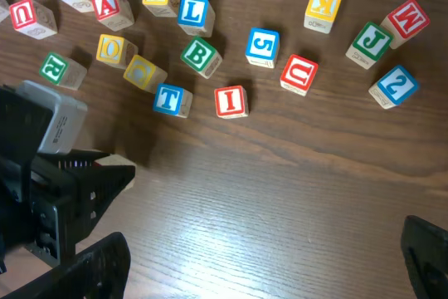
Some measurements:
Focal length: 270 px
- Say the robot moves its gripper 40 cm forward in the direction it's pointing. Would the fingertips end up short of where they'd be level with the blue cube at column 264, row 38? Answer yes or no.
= no
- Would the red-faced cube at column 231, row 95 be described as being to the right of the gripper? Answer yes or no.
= no
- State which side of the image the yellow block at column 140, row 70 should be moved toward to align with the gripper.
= right
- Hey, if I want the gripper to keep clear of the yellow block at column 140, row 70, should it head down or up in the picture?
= down
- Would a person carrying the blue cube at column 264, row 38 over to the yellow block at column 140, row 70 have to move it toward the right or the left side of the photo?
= left
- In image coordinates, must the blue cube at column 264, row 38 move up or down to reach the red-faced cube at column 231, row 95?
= down
